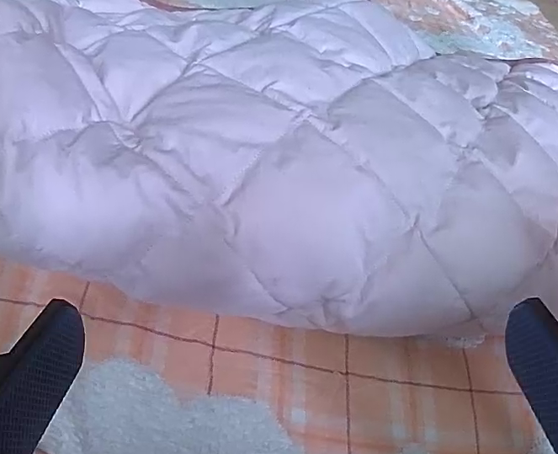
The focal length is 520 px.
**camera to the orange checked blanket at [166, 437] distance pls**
9.2in.

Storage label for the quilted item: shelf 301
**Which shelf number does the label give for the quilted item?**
shelf 301

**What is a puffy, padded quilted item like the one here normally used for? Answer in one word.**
warmth

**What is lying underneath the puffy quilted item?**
an orange checked fabric

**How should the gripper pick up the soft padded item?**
gently pinch a fold and lift

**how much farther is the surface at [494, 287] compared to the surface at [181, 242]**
1.4in.

